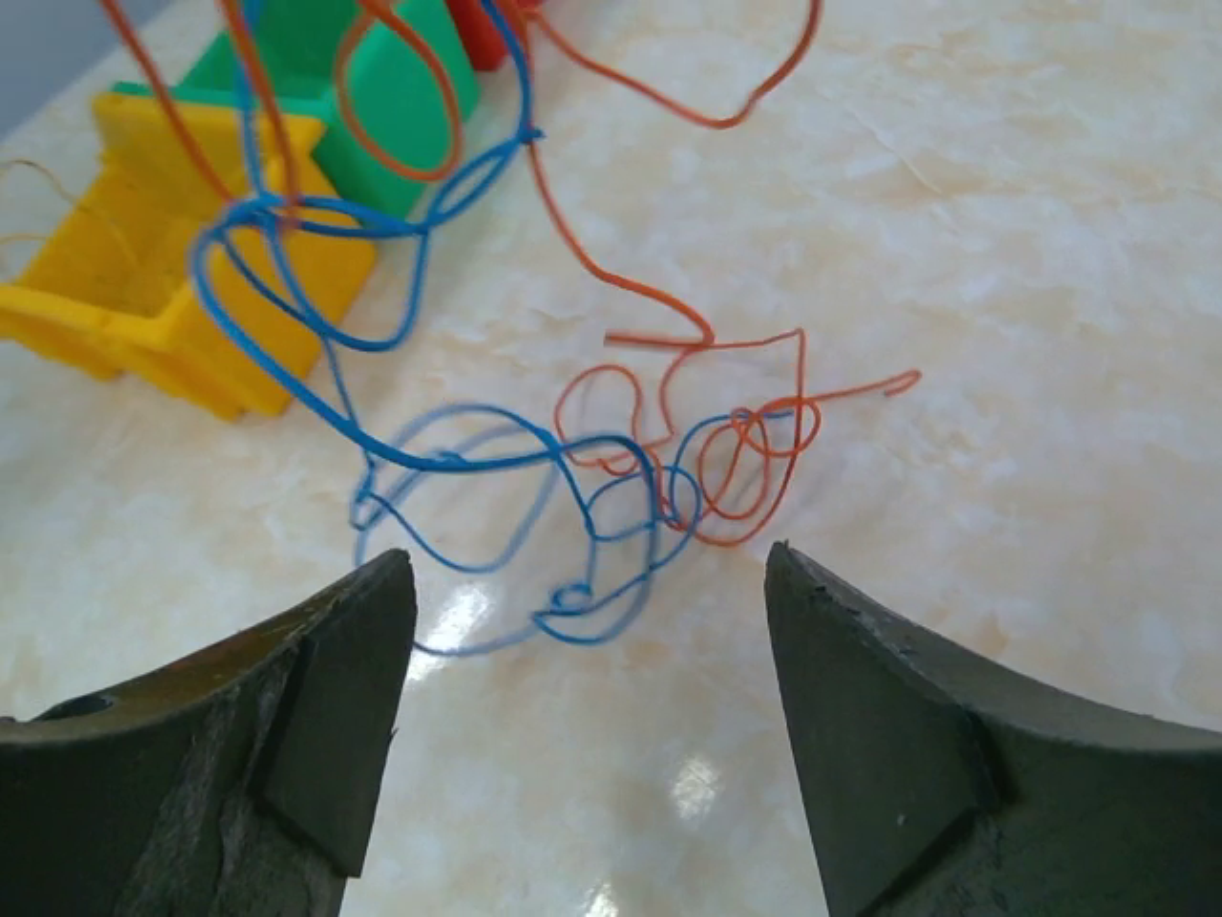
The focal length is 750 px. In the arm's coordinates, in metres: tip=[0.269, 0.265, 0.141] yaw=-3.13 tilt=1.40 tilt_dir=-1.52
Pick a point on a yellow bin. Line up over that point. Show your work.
Yellow bin: at (128, 295)
Where the gripper would land: (672, 704)
Offset right in the image ≈ -0.290 m
Offset up in the image ≈ 0.230 m
Image right, in the arm's axes = (cos(yaw), sin(yaw)) = (cos(-3.13), sin(-3.13)) = (-1.000, -0.012)
Image up, in the arm's axes = (-sin(yaw), cos(yaw)) = (0.012, -1.000)
Move = offset right · image right + offset up · image up = -0.290 · (-1.000, -0.012) + 0.230 · (0.012, -1.000) = (0.293, -0.227) m
Target = tip + move = (0.269, 0.265) + (0.293, -0.227) = (0.562, 0.038) m
Distance to move = √(0.293² + (-0.227)²) = 0.371 m
Lined up before the move (within 0.02 m)? 0.371 ≥ 0.02, so no
